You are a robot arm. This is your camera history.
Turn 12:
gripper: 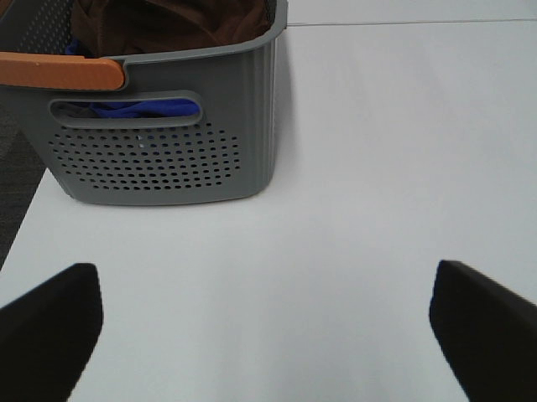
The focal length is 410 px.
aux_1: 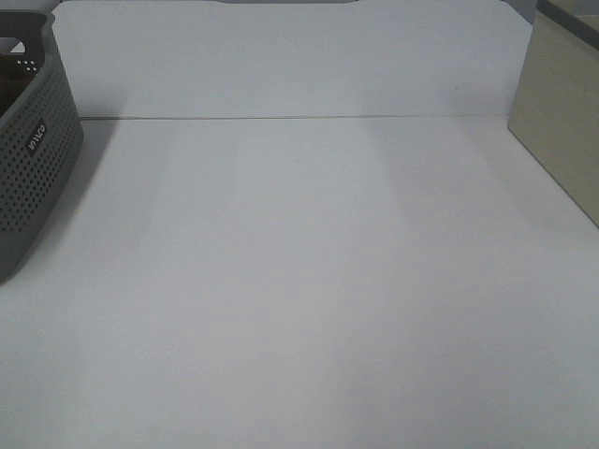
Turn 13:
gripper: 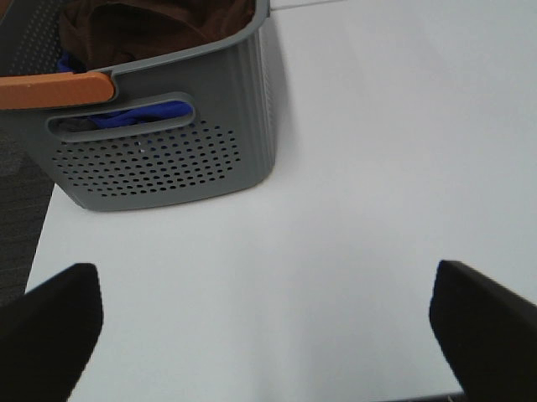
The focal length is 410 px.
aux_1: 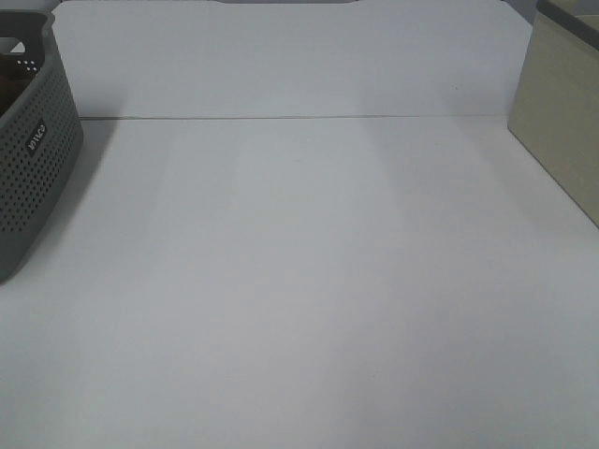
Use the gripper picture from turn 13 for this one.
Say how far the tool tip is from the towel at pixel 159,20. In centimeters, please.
My estimate: 44.6 cm.
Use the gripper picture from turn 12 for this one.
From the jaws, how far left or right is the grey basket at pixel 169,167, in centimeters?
Something like 8.9 cm to the left.
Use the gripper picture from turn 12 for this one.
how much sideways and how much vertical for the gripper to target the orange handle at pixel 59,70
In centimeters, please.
The move is 14.5 cm to the left and 4.2 cm up.
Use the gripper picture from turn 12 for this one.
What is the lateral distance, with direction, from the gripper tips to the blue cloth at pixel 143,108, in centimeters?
Approximately 9.9 cm to the left.
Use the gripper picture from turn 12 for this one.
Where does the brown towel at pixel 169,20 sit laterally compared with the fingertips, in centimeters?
I'd say 10.8 cm to the left.
